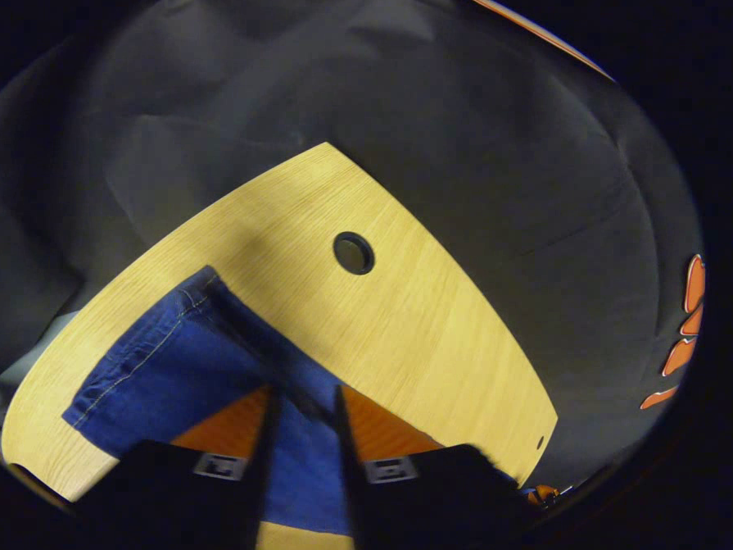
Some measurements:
Query: Find the depth of the surface at (x=226, y=387). Give it in inches.
Result: 6.7
Query: what is distance of the surface at (x=211, y=247) to the camera
Give it in inches.
Result: 8.7
Query: Based on this photo, what's the distance between the surface at (x=503, y=266) and the surface at (x=211, y=247)? Give it in inches.
Result: 17.3
Query: Tell me how far it is between the surface at (x=109, y=215) and the surface at (x=158, y=374). Give it in inches.
Result: 22.3
Query: Of the surface at (x=503, y=266) and the surface at (x=158, y=374), which is a longer way from the camera?
Result: surface at (x=503, y=266)
Query: Please identify which of the surface at (x=109, y=215) and the surface at (x=303, y=96) is nearest the camera.
Result: surface at (x=303, y=96)
Query: Give the depth of the surface at (x=416, y=324) relative to the camera. Give it in inches.
Result: 13.7
